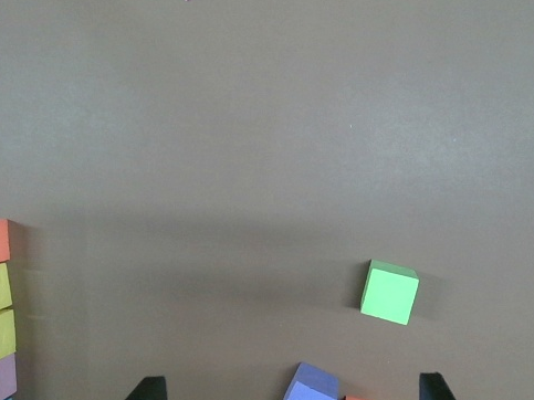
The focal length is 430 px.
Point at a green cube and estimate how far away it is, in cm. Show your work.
Location: (390, 287)
Edges: (364, 286), (414, 298)
Size in pixels = √((414 − 364)² + (298 − 286)²) = 51 px
Actual size ≈ 6.3 cm
Depth = focal length × actual size / size in pixels = 430 × 6.3 / 51 = 53.1 cm
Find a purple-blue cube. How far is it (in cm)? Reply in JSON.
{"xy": [312, 393], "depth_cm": 54.8}
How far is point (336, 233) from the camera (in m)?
0.580
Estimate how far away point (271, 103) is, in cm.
56.4
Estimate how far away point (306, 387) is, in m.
0.549
